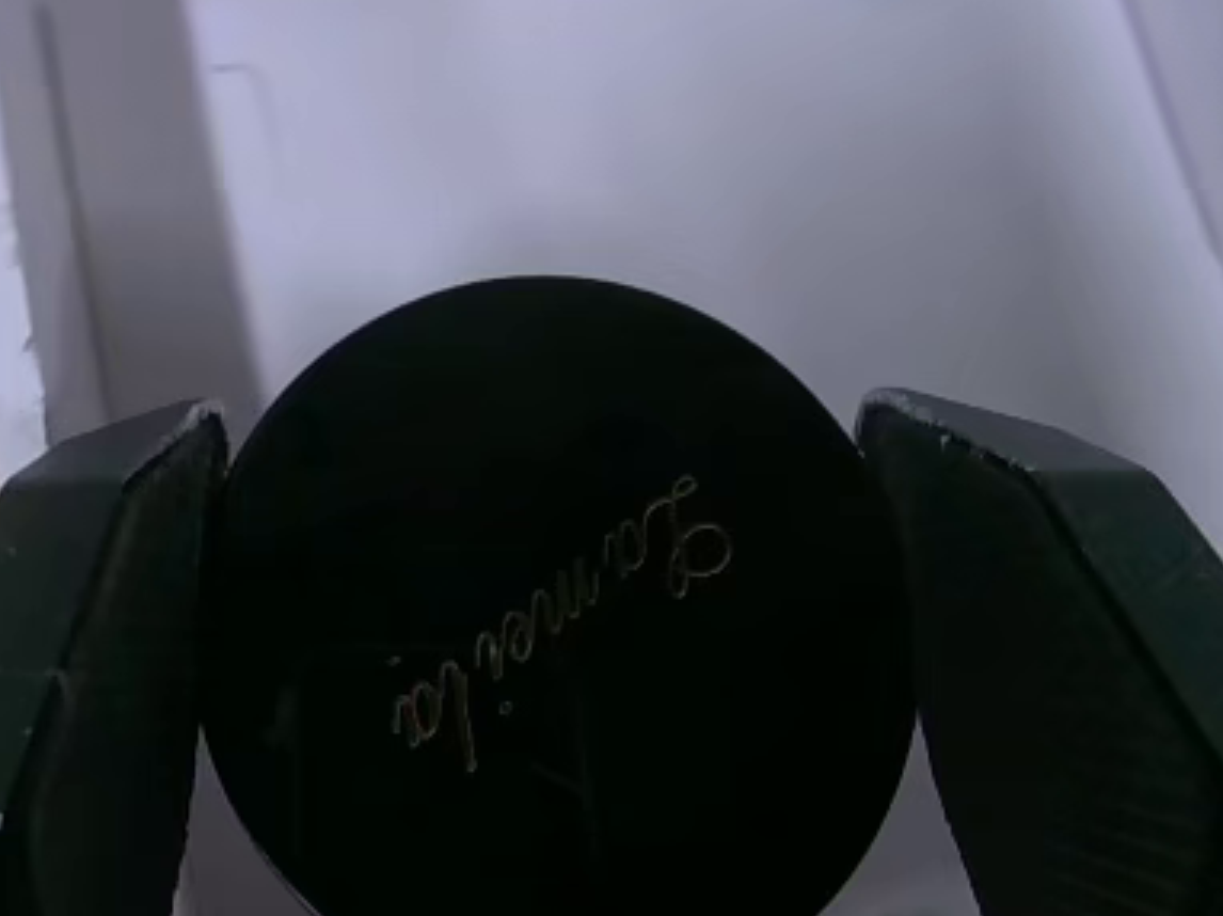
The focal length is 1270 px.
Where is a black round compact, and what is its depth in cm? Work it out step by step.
Pixel: (561, 687)
Opposite edges: (206, 648), (904, 648)
Size in the image = 904 - 206 = 698 px
Real size ~ 4.7 cm
Distance = focal length * real size / size in the image = 1270 * 4.7 / 698 = 8.6 cm
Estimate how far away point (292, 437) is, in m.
0.088
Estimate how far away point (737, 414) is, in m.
0.088
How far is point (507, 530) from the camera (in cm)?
8.5
